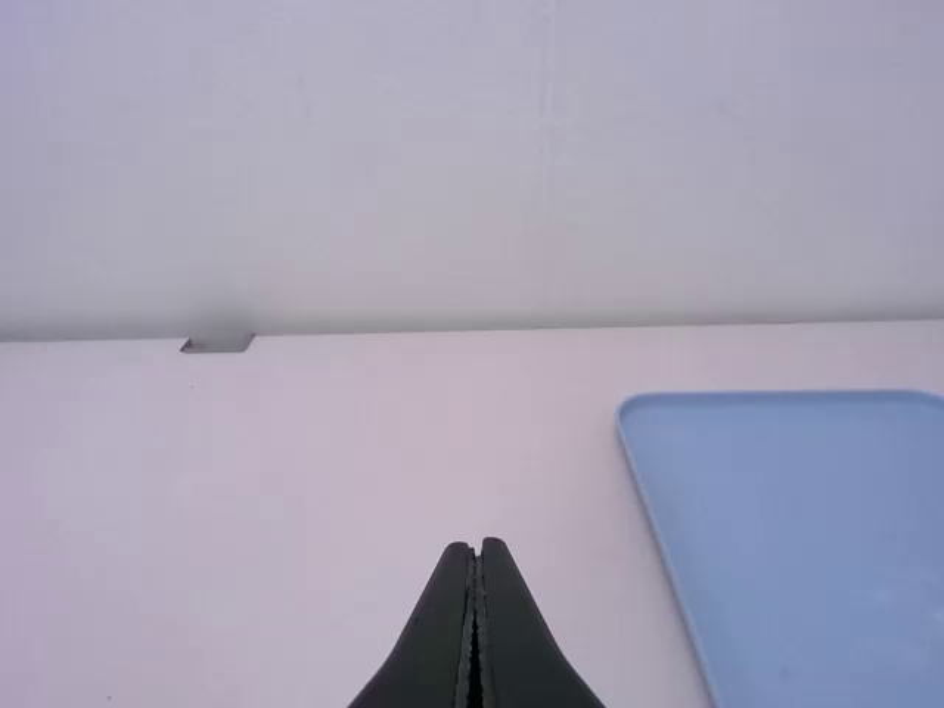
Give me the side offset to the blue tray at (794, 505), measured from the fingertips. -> 7.9 inches to the right
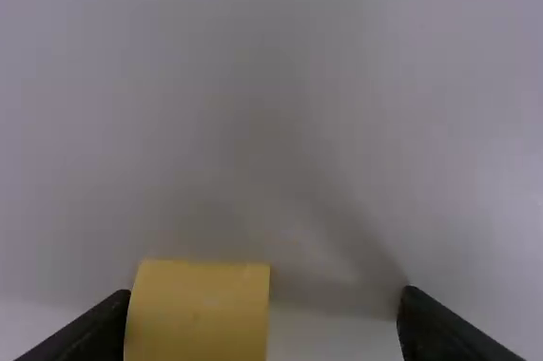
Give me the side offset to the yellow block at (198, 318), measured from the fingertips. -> 0.6 inches to the left
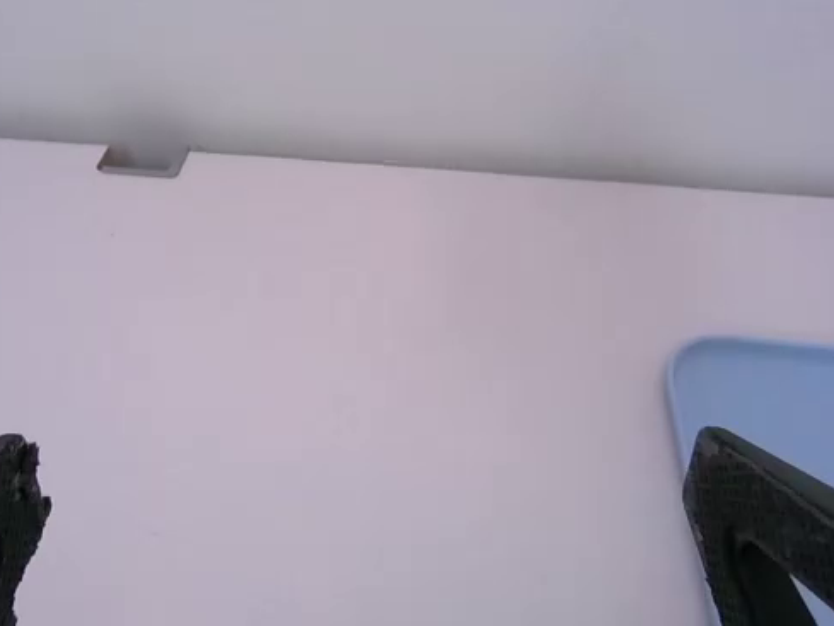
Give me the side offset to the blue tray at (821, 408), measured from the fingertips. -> 9.7 inches to the right
